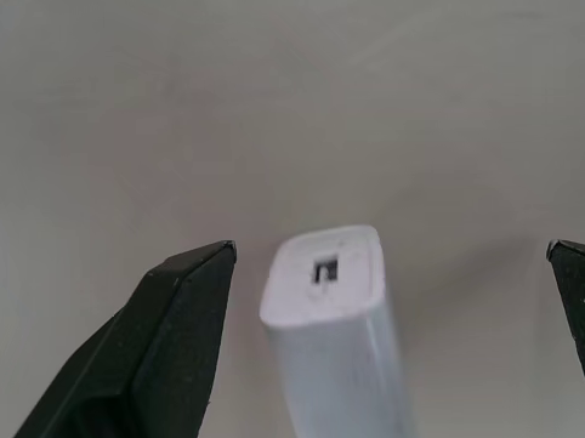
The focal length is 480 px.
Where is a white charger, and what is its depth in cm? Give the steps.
Position in the image: (327, 316)
Edges: (282, 382), (399, 360)
Span in the image = sqrt((399 - 282)**2 + (382 - 360)**2) = 119 px
Actual span ~ 2.2 cm
Distance = focal length * actual span / span in the image = 480 * 2.2 / 119 = 8.9 cm
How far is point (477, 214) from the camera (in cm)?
10.9
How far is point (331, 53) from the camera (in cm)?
9.8
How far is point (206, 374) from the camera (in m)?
0.09
